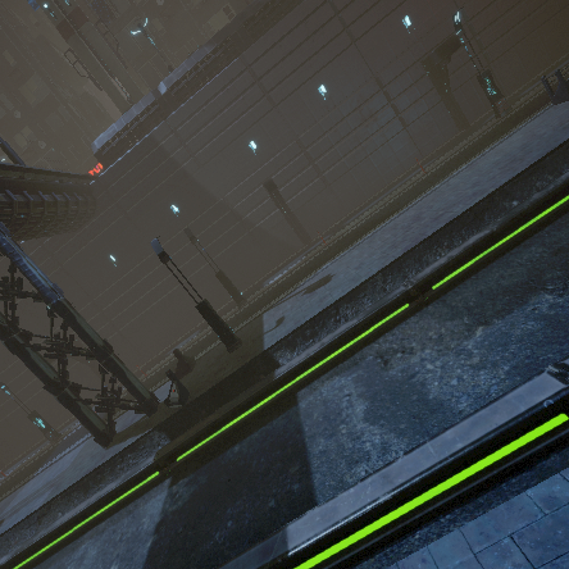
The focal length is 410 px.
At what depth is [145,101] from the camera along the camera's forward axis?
27.1m

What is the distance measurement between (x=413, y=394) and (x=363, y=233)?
488 inches

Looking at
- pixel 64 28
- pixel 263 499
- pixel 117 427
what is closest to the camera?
pixel 263 499

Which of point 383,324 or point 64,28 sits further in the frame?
point 64,28

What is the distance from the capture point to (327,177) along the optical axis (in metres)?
27.9

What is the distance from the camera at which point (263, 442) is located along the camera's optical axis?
1135 centimetres

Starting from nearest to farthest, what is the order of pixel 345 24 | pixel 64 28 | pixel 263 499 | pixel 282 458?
pixel 263 499, pixel 282 458, pixel 345 24, pixel 64 28

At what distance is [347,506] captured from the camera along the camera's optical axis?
6447 mm

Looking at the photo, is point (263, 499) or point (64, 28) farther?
point (64, 28)

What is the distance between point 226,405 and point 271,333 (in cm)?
359

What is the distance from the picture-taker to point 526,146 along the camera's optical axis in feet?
52.5

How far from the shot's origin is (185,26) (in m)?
35.7

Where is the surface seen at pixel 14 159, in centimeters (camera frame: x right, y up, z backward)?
(-1329, 609, -1970)

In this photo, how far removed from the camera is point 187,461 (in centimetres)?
1313

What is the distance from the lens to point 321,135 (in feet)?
89.8

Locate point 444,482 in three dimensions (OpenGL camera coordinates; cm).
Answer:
(248, -312, -641)

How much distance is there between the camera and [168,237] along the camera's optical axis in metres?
28.3

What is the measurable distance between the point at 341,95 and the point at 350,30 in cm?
355

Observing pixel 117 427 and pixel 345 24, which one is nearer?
pixel 117 427

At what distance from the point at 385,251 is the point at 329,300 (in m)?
2.91

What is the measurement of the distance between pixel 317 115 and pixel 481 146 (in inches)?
424

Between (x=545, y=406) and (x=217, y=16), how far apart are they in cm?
3961

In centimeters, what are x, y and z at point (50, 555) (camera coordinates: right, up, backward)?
(-845, -978, -1356)
